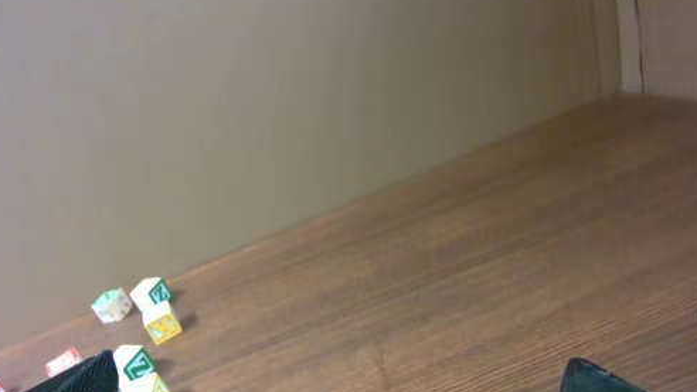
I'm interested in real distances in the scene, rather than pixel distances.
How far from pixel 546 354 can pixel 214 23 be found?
480mm

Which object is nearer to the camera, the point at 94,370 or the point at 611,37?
the point at 94,370

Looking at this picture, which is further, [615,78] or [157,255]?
[615,78]

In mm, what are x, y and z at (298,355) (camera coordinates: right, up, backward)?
(-43, -137, -389)

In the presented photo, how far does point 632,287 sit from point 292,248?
14.38 inches

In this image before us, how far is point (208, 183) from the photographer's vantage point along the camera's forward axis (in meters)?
0.596

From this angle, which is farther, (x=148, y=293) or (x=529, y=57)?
(x=529, y=57)

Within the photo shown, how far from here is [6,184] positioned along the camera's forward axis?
545 millimetres

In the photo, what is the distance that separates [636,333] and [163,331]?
428 mm

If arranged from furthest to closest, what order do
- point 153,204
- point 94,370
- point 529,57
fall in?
point 529,57
point 153,204
point 94,370

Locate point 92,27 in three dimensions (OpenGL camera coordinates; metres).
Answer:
(-0.288, 0.190, -0.513)

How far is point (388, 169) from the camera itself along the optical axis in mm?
641

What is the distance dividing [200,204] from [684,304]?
517 millimetres

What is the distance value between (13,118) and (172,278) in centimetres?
26.9

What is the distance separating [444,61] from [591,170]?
229mm

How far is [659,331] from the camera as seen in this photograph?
0.290 metres

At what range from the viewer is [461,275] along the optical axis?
1.351 feet

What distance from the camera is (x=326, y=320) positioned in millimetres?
418

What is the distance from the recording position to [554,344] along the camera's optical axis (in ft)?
1.015

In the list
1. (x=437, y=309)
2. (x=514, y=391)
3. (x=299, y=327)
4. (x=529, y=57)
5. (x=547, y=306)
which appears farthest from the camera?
(x=529, y=57)

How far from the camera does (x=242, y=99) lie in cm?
57.1

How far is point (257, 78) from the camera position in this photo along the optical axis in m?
0.566

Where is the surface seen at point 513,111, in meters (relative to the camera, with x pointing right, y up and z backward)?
(0.230, 0.118, -0.650)
